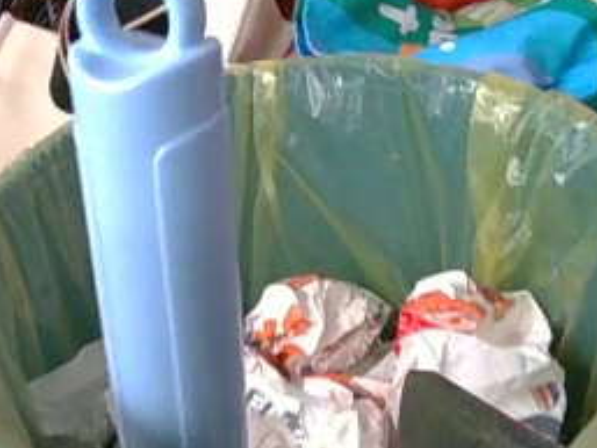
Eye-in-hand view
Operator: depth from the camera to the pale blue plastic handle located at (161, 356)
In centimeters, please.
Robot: 14 cm
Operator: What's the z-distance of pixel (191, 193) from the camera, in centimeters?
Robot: 13 cm
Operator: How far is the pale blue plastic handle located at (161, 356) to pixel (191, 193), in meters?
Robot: 0.03 m
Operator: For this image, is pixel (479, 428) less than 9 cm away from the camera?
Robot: no
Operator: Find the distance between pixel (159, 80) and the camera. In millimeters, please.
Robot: 119 mm
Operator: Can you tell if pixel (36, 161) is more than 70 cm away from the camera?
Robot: no
